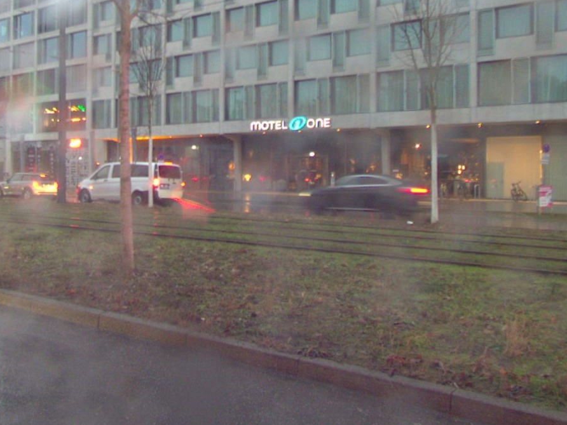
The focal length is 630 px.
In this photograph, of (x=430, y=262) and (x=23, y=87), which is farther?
(x=23, y=87)

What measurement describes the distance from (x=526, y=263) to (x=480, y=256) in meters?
0.79

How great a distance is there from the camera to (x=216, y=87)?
45894mm

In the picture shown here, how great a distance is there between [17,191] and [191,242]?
2196 cm

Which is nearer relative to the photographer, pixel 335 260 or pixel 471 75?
pixel 335 260

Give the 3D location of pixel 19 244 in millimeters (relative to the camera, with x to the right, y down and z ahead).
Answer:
(-4531, 563, 10437)

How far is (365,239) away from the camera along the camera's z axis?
12.4 m

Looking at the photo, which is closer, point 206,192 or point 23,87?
point 206,192

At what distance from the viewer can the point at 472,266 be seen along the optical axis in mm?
9062

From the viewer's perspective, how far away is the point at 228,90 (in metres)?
45.8

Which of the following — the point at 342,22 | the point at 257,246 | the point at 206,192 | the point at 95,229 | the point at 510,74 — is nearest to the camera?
the point at 257,246

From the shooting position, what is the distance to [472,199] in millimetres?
39152

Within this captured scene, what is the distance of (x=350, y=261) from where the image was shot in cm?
902

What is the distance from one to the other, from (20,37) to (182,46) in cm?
2490

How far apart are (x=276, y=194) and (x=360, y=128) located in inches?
350

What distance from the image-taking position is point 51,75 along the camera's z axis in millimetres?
59208

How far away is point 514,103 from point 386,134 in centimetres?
778

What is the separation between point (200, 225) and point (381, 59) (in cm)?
2768

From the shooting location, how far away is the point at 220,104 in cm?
4557

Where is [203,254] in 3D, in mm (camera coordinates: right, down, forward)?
(-1204, 612, 9468)

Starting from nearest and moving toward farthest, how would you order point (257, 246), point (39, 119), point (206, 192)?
1. point (257, 246)
2. point (206, 192)
3. point (39, 119)

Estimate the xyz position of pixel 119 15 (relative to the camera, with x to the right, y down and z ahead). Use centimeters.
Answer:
(-194, -228, 720)

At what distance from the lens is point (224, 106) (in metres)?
45.7
